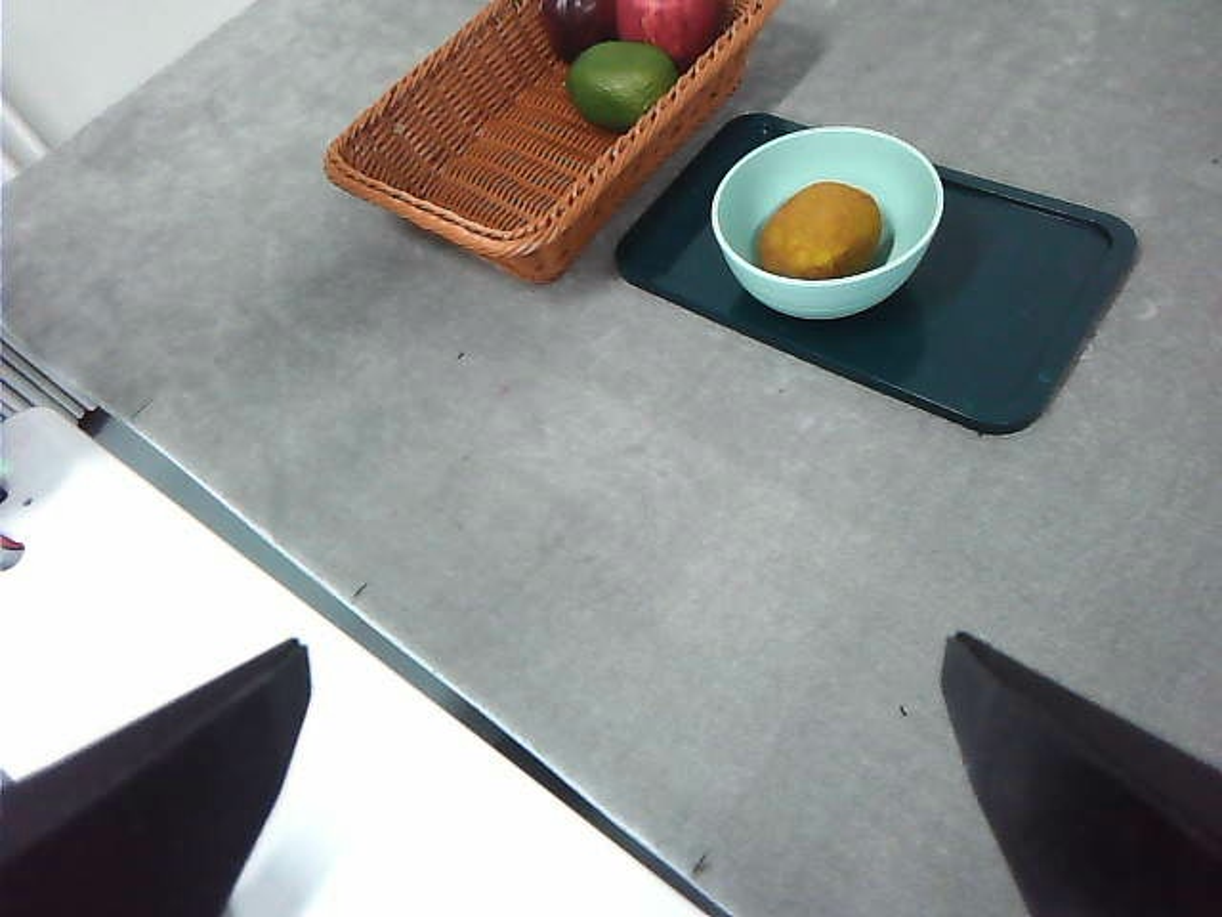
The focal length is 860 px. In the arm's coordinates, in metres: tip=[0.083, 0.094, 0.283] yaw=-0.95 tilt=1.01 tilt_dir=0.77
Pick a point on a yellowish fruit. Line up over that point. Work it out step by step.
Yellowish fruit: pixel (818, 230)
Where the gripper would land: below the picture
Error right in the picture ≈ 0.056 m
Error up in the picture ≈ 0.319 m
Picture right, in the arm's axes = (cos(yaw), sin(yaw)) = (cos(-0.95), sin(-0.95)) = (0.582, -0.813)
Picture up, in the arm's axes = (-sin(yaw), cos(yaw)) = (0.813, 0.582)
Move = error right × picture right + error up × picture up = 0.056 × (0.582, -0.813) + 0.319 × (0.813, 0.582) = (0.292, 0.140) m
Goal = tip + move = (0.083, 0.094) + (0.292, 0.140) = (0.375, 0.234) m
Length of the move = √(0.292² + 0.140²) = 0.324 m
Lined up before the move (within 0.02 m)? 0.324 ≥ 0.02, so no
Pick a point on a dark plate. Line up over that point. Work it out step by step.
Dark plate: pixel (1020, 325)
Where the gripper would land: below the picture
Error right in the picture ≈ 0.155 m
Error up in the picture ≈ 0.278 m
Picture right, in the arm's axes = (cos(yaw), sin(yaw)) = (cos(-0.95), sin(-0.95)) = (0.582, -0.813)
Picture up, in the arm's axes = (-sin(yaw), cos(yaw)) = (0.813, 0.582)
Move = error right × picture right + error up × picture up = 0.155 × (0.582, -0.813) + 0.278 × (0.813, 0.582) = (0.316, 0.036) m
Goal = tip + move = (0.083, 0.094) + (0.316, 0.036) = (0.399, 0.130) m
Length of the move = √(0.316² + 0.036²) = 0.318 m
Lined up before the move (within 0.02 m)? 0.318 ≥ 0.02, so no
